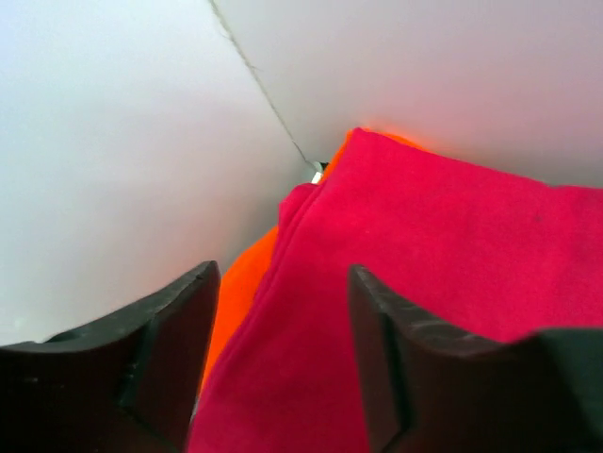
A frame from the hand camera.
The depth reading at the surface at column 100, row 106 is 6 inches.
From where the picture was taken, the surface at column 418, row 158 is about 8 inches away.
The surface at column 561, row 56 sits 5 inches from the camera.
